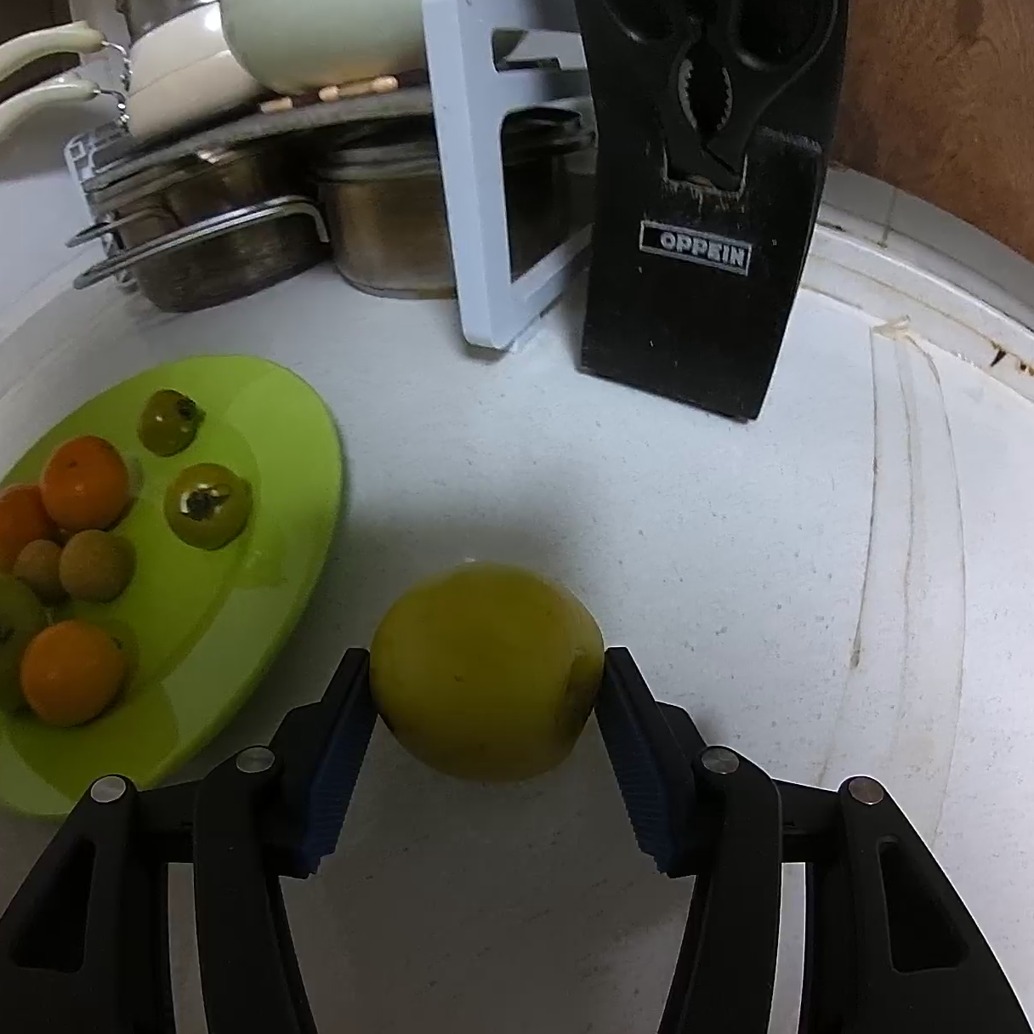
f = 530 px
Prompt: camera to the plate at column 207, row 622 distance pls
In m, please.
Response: Around 0.149 m

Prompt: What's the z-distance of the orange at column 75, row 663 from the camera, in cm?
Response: Around 11.7 cm

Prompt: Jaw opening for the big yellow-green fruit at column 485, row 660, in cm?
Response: Around 4.6 cm

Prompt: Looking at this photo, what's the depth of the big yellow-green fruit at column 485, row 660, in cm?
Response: Around 9.2 cm

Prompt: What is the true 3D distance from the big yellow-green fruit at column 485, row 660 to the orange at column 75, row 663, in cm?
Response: Around 12.7 cm

